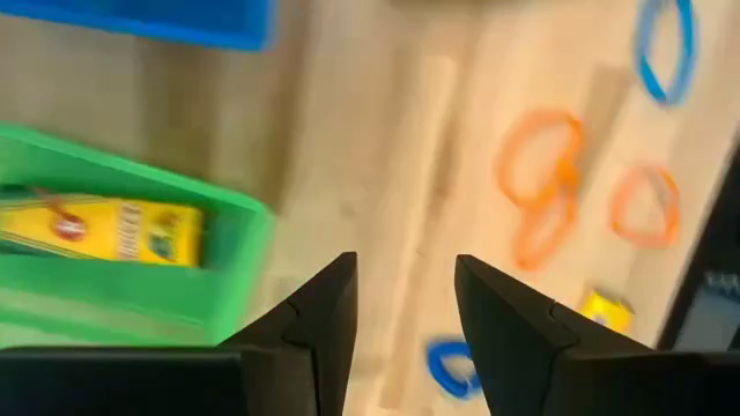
distance left right from fingers to the yellow crayon-style packet seen at (86,225)?
16.1 centimetres to the left
tcp to the yellow crayon-style packet seen at (86,225) along the approach axis, how far
8.3 centimetres
